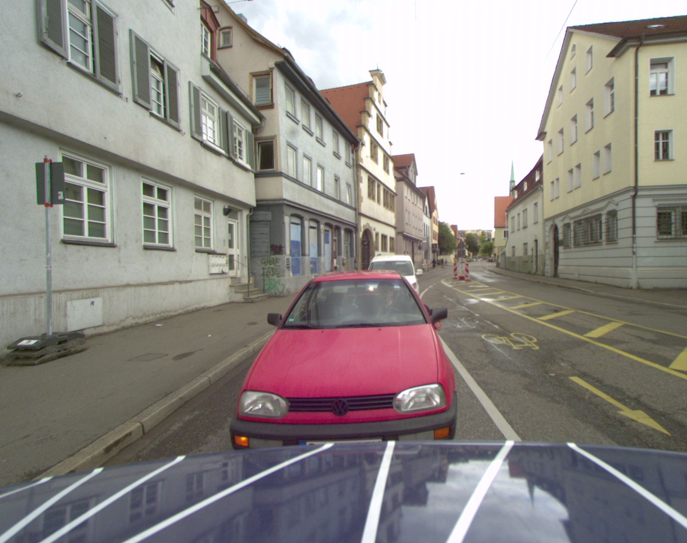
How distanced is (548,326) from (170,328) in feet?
29.4

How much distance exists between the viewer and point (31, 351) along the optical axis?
5652 millimetres

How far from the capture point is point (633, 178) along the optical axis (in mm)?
13599

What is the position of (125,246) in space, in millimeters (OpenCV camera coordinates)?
(-4590, -546, 8329)

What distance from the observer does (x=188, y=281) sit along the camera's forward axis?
10.5 metres

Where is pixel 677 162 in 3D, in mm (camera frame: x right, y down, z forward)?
(14379, -4676, 13072)

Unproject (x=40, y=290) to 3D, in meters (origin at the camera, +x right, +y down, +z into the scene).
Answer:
(-4.33, 0.27, 5.83)

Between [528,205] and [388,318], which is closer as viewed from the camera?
[388,318]

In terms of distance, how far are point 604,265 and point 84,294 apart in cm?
2031

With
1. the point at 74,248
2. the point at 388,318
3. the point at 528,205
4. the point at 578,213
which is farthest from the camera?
the point at 528,205

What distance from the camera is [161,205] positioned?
9854 mm

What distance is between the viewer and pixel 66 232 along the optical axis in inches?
283

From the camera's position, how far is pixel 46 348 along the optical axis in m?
5.83

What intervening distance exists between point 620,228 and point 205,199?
1748 centimetres

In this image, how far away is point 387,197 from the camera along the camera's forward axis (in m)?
31.5

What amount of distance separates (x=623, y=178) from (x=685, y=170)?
225 cm

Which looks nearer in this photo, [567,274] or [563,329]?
[563,329]

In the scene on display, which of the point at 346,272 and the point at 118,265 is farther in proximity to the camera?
the point at 346,272

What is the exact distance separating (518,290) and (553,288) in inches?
104

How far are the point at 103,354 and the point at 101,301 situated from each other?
133 cm

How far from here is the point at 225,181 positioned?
12055 mm

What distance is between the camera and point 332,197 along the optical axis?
19.9m

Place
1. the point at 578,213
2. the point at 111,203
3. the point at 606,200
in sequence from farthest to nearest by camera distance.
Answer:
the point at 578,213, the point at 606,200, the point at 111,203
